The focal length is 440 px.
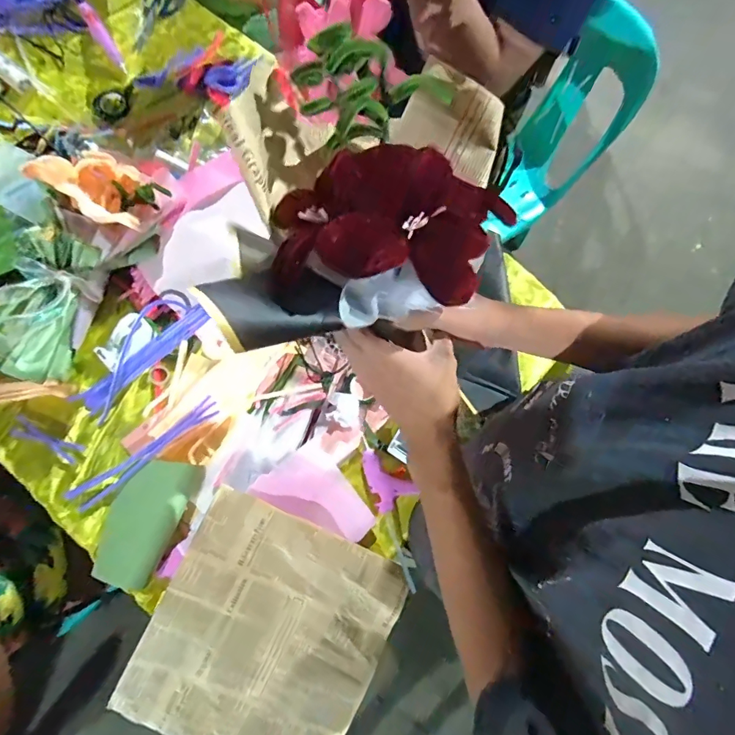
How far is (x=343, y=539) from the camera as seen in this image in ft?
2.30

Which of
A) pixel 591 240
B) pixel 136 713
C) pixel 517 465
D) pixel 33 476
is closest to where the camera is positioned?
pixel 517 465

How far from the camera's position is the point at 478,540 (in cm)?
38.3

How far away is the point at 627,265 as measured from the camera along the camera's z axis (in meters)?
1.80

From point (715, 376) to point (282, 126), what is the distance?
1.223ft

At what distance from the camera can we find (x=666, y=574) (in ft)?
0.71

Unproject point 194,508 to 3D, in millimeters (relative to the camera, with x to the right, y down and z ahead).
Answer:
(-286, 233, 725)

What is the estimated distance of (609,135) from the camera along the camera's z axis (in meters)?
1.29

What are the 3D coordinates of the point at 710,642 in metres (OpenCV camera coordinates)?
(0.143, 0.114, 0.182)

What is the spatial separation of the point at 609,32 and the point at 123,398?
133.1cm

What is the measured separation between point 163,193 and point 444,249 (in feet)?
2.12

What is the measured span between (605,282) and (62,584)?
2.01 meters

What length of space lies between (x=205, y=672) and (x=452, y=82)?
0.83 meters

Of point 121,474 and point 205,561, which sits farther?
point 121,474

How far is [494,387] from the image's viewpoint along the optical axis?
773 mm

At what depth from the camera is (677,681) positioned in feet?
0.61

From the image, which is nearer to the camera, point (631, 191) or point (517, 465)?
point (517, 465)

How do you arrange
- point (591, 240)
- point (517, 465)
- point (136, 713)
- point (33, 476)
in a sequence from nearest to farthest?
point (517, 465)
point (136, 713)
point (33, 476)
point (591, 240)

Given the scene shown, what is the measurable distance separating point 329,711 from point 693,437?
703 millimetres

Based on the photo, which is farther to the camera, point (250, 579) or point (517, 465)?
point (250, 579)

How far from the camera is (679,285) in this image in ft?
5.76

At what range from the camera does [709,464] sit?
0.23 meters

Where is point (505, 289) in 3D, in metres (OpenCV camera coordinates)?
(0.252, -0.143, 0.802)
